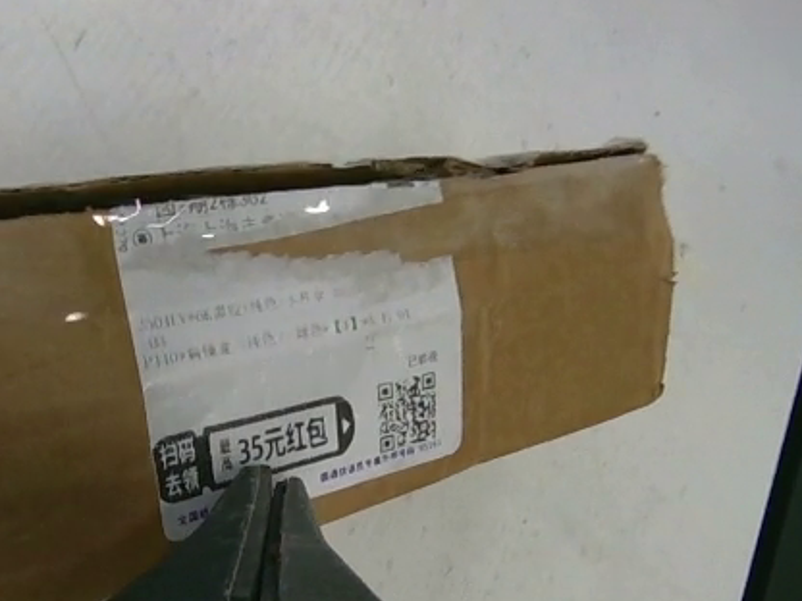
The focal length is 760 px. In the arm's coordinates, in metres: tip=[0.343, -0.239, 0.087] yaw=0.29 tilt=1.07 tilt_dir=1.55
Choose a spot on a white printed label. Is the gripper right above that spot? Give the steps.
White printed label: at (315, 368)
Going straight down, the gripper lands at: (154, 487)
Error right in the picture ≈ 0.007 m
Error up in the picture ≈ 0.025 m
Picture right, in the arm's axes = (cos(yaw), sin(yaw)) = (cos(0.29), sin(0.29)) = (0.958, 0.286)
Picture up, in the arm's axes = (-sin(yaw), cos(yaw)) = (-0.286, 0.958)
Move = error right × picture right + error up × picture up = 0.007 × (0.958, 0.286) + 0.025 × (-0.286, 0.958) = (0.000, 0.026) m
Goal = tip + move = (0.343, -0.239) + (0.000, 0.026) = (0.343, -0.213) m
Length of the move = √(0.000² + 0.026²) = 0.026 m
Lined up (within 0.02 m)? 0.026 ≥ 0.02, so no
